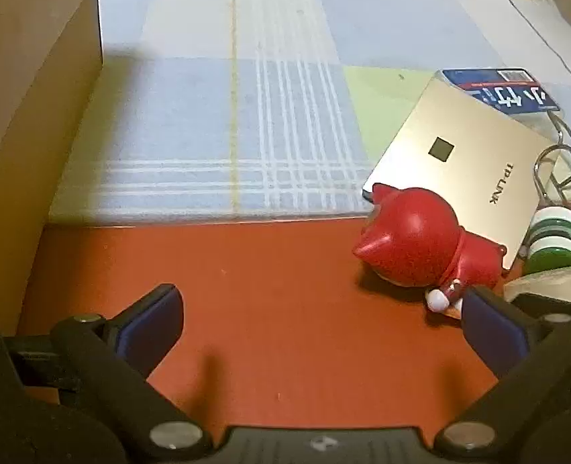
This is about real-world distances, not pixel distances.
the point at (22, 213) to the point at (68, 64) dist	9.1 cm
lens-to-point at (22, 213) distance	19.6 cm
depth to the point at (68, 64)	23.7 cm
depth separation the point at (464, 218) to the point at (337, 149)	4.0 cm
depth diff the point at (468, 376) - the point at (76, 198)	-3.5 cm
